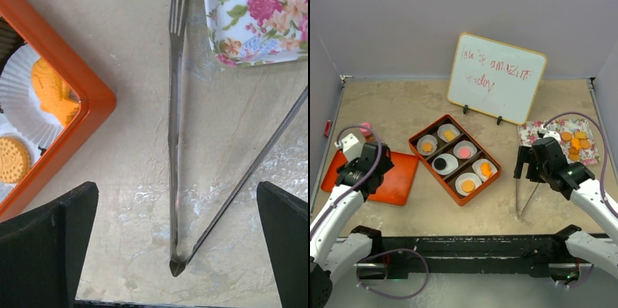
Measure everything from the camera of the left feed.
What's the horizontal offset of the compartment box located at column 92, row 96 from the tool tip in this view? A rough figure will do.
left 0.07 m
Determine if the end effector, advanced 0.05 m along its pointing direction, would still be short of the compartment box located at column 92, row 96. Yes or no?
yes
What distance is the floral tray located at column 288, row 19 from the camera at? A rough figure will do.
approximately 0.22 m
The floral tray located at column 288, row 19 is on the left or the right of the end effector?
right
